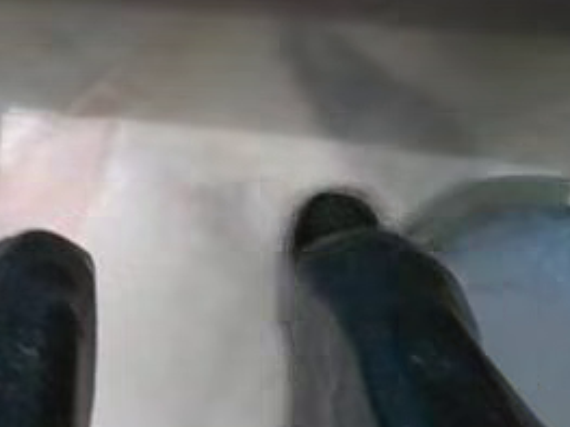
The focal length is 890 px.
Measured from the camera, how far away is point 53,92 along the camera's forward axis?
2.022ft

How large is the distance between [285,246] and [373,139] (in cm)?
9.6

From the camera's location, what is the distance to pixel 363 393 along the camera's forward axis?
2.77 inches

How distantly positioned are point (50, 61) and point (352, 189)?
0.763 ft

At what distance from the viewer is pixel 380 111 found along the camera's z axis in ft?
2.066

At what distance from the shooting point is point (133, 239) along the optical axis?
62.3cm

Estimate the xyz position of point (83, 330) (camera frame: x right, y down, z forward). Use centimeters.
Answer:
(-1.8, 1.1, 7.8)

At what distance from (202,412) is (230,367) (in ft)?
0.127

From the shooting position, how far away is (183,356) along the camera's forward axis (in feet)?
2.055

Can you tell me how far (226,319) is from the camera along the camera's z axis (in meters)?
0.627

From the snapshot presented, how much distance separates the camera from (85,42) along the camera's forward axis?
24.24 inches

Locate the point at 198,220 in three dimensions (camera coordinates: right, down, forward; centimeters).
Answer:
(-6.3, 0.5, 62.5)

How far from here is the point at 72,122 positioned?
0.618m

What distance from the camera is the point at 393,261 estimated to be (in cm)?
8.3

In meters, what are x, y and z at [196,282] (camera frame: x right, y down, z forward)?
(-0.064, 0.050, 0.626)
